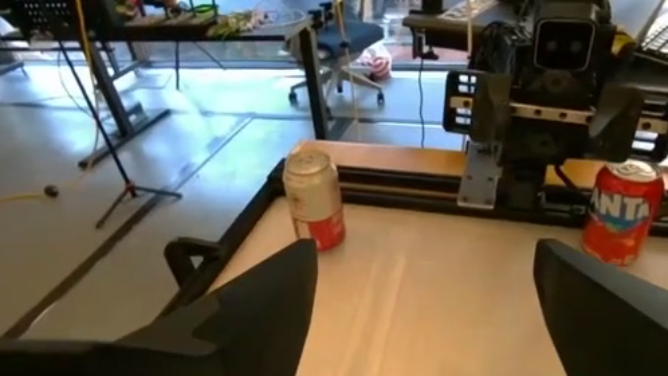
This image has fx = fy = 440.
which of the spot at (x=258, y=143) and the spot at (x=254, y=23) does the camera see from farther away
spot at (x=258, y=143)
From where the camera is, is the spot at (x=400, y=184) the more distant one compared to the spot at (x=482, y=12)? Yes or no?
no
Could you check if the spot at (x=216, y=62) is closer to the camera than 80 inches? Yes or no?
no
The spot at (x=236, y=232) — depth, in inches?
24.1
